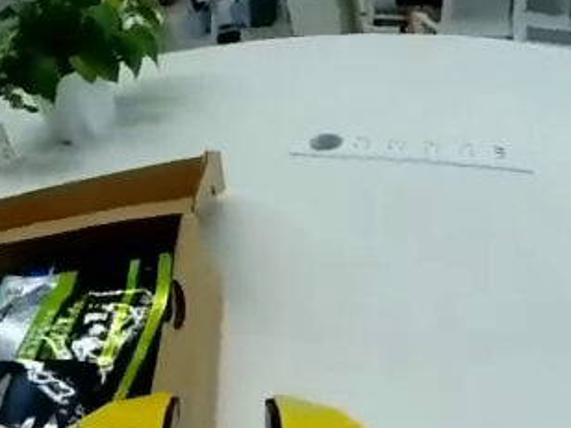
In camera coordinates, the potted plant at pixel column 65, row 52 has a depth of 50.1 cm.
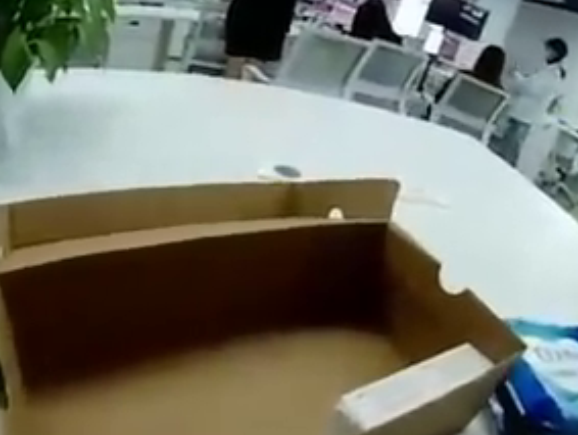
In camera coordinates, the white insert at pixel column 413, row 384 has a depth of 22.2 cm.
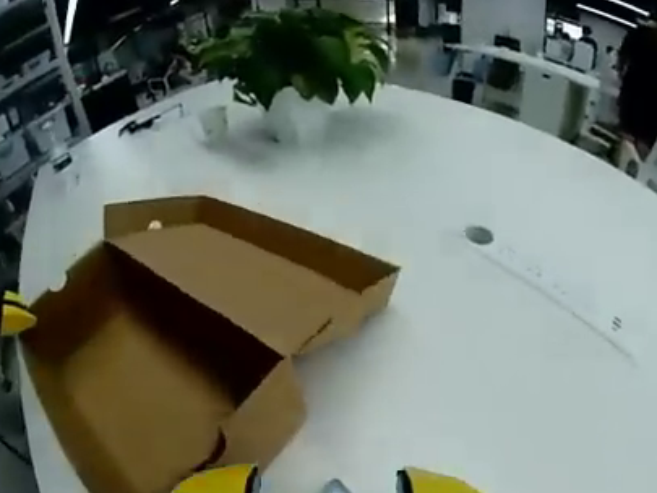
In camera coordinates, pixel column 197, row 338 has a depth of 31.4 cm.
